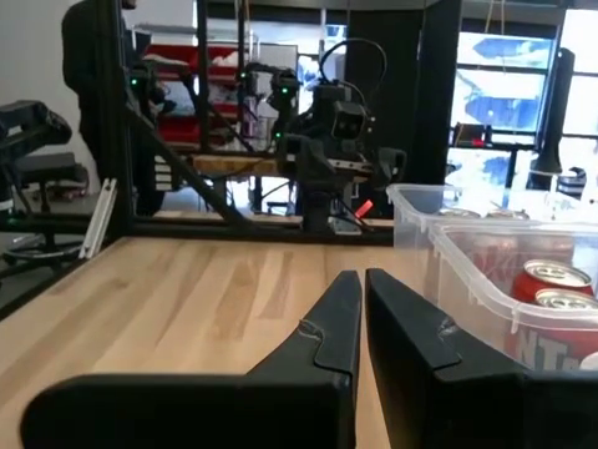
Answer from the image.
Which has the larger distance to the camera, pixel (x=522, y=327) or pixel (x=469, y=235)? pixel (x=469, y=235)
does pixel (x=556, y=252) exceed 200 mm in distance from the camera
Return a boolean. true
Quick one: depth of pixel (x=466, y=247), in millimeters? 384 mm
